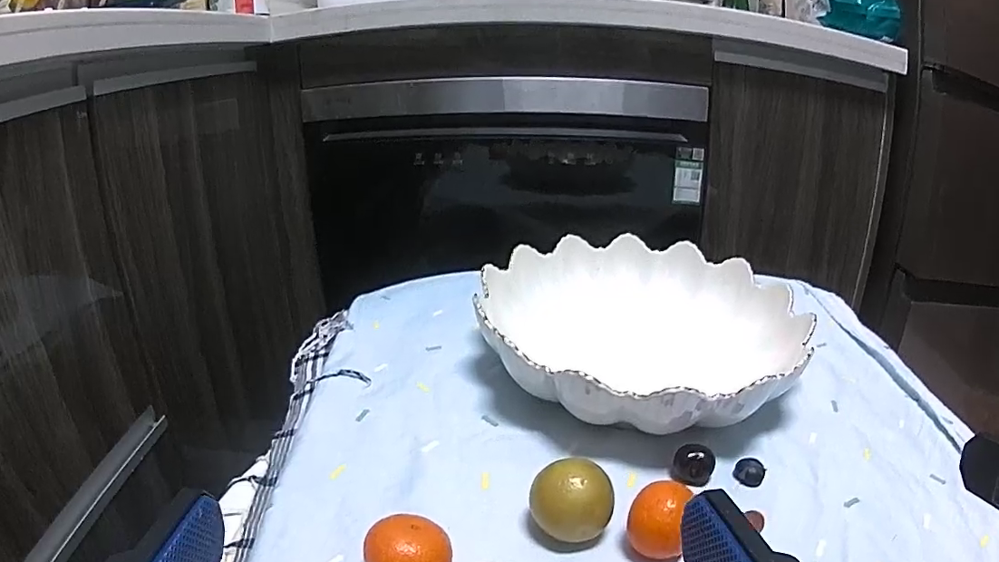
If someone who confuses left with right were asked to point at the object on the right here, which would they point at, the counter carrying bottles @ <220, 31> or the green round fruit @ <571, 499>? the counter carrying bottles
If the arm carries something sideways from the counter carrying bottles @ <220, 31> to the green round fruit @ <571, 499>, which direction does it move across the picture, right or left? right
